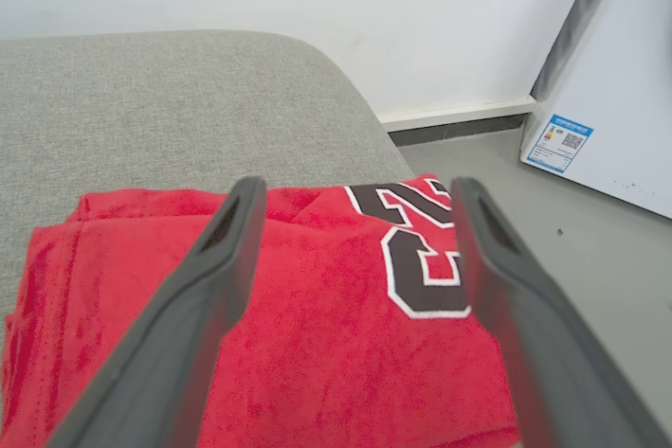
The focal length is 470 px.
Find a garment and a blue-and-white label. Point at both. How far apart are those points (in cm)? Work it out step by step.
Garment: at (357, 411), depth ~ 16.7 cm
Blue-and-white label: at (564, 136), depth ~ 79.8 cm
Offset across the image ~ 39.0 cm
Depth offset = 79.8 - 16.7 = 63.1 cm
Total distance = sqrt(offset across the image**2 + depth offset**2) = sqrt(39.0**2 + 63.1**2) = 74.2 cm
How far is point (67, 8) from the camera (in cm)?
52.0
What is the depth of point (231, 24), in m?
0.601
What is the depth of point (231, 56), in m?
0.386
